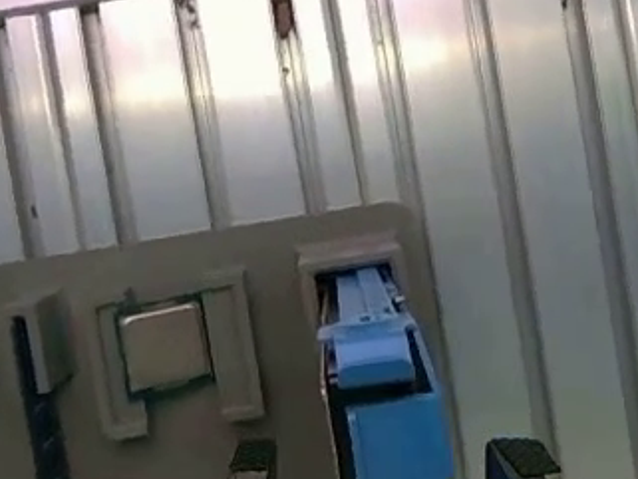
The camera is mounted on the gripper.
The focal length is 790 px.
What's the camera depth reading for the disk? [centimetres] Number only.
16.9
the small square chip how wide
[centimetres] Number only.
3.2
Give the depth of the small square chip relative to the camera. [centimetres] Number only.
31.2
